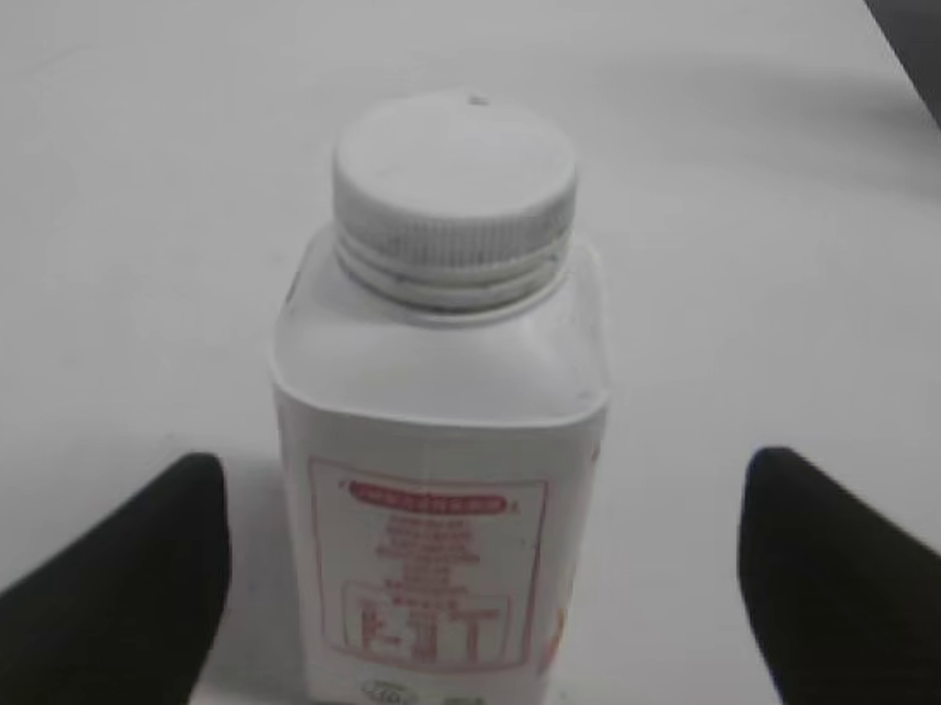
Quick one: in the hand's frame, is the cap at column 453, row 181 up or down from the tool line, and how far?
up by 0.045 meters
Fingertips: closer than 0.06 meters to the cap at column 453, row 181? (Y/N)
Y
